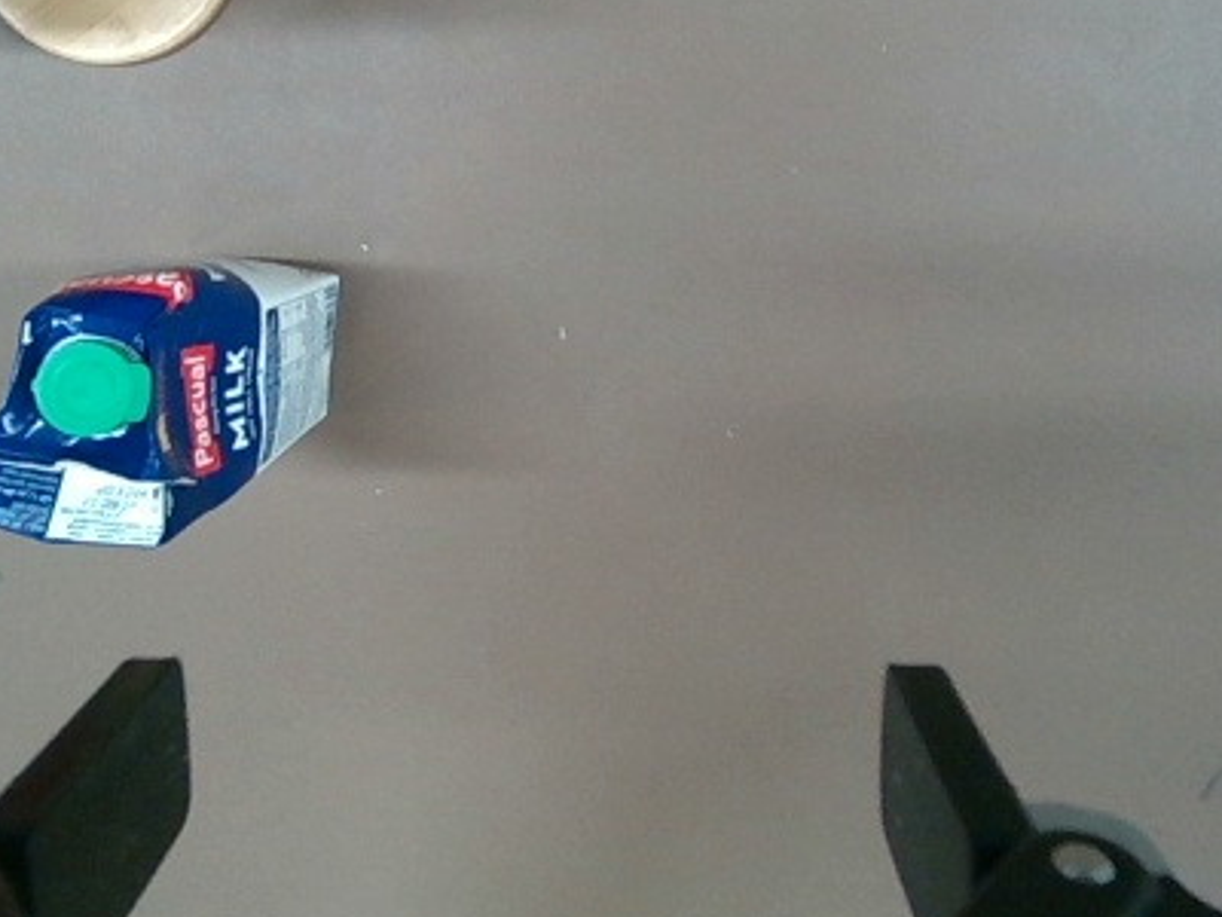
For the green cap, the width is 36 millimetres.
